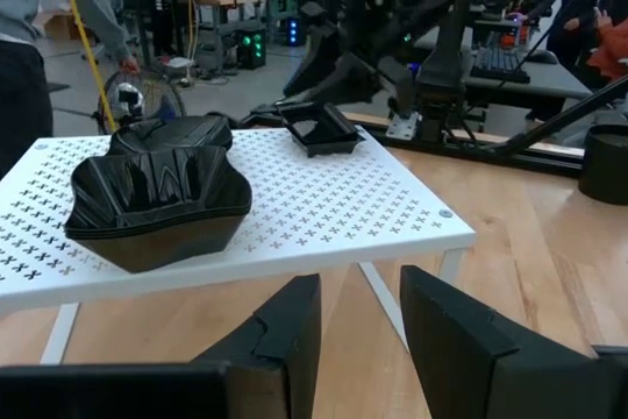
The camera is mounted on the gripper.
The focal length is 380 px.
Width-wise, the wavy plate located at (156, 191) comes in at 8.6 cm.
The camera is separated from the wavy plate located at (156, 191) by 23.6 cm.
